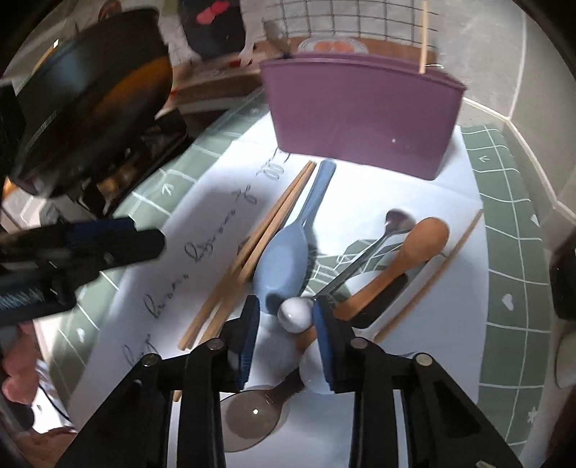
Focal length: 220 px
* **lens-to-point at (412,328) distance:** 12.1 centimetres.
* **farthest of the point at (352,360) and the point at (258,293):** The point at (258,293).
* **nearer the camera, the point at (410,190) or the point at (381,268):** The point at (381,268).
* **the point at (293,240) camera distance:** 15.6 centimetres.
